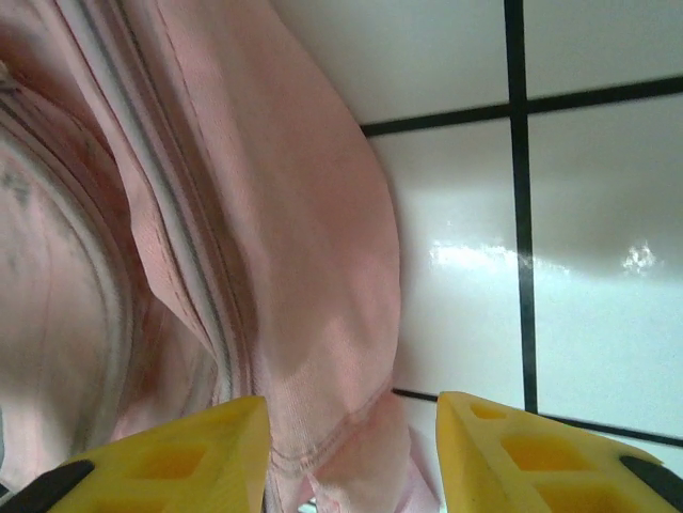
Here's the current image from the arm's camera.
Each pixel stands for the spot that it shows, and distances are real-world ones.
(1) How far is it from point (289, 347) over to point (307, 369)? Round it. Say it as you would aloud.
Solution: One centimetre.
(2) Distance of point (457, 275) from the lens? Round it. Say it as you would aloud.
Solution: Thirteen centimetres.
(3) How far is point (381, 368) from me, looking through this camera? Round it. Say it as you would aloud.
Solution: Fourteen centimetres.
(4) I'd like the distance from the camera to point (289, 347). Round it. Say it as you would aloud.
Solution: Twelve centimetres.
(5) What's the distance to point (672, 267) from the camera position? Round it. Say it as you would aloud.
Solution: Ten centimetres.
